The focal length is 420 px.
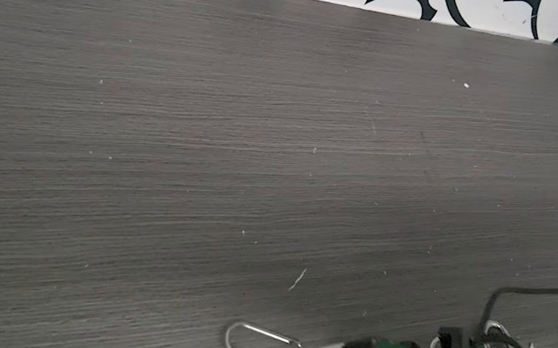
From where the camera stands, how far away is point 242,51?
44.4 cm

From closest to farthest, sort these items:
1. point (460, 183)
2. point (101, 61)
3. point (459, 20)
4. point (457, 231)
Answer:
point (101, 61) → point (457, 231) → point (460, 183) → point (459, 20)

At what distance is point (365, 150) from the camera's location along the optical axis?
1.423 feet

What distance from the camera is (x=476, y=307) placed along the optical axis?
386mm

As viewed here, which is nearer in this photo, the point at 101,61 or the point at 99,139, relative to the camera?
the point at 99,139

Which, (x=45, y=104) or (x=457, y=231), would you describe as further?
(x=457, y=231)

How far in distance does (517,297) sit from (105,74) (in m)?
0.434

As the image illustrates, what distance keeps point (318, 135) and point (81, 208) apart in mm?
227

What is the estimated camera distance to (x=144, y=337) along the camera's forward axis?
284 millimetres

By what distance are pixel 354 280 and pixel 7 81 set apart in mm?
328

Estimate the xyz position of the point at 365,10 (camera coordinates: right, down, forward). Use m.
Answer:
(0.115, -0.204, 0.553)

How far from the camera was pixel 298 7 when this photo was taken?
0.510 m

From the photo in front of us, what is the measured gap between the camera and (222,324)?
0.305m

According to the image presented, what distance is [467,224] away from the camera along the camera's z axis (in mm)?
431

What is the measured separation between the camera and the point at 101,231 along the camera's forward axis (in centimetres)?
30.7

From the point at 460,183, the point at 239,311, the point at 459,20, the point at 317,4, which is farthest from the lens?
the point at 459,20

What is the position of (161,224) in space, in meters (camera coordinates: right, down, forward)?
(-0.091, 0.036, 0.325)

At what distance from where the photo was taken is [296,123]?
420mm

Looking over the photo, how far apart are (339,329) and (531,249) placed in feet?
0.812

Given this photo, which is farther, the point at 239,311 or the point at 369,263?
the point at 369,263

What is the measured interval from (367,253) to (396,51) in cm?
27.3

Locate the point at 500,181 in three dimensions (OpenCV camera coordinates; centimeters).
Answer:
(25.3, 0.8, 48.0)

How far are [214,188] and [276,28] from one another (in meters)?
0.215
